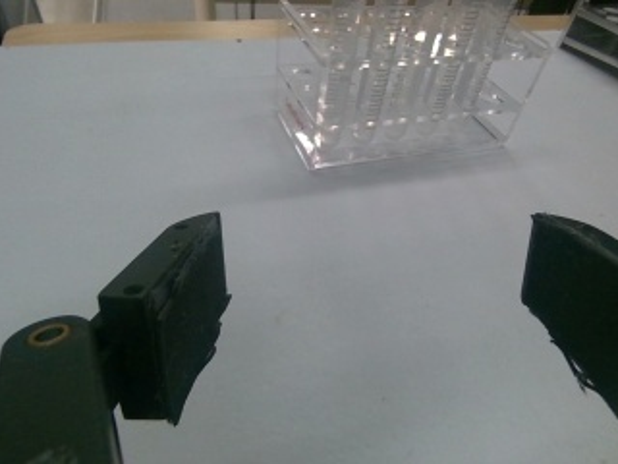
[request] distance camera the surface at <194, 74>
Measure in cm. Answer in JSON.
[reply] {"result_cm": 33.6}
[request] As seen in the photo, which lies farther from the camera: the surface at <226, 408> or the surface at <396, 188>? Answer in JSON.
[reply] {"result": "surface at <396, 188>"}
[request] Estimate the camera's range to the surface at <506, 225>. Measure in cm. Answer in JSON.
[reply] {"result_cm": 24.1}
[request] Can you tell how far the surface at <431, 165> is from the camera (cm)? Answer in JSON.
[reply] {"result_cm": 27.8}
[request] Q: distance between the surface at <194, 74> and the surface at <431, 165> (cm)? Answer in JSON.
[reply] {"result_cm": 19.9}
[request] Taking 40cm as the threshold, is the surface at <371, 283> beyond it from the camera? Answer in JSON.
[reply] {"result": false}
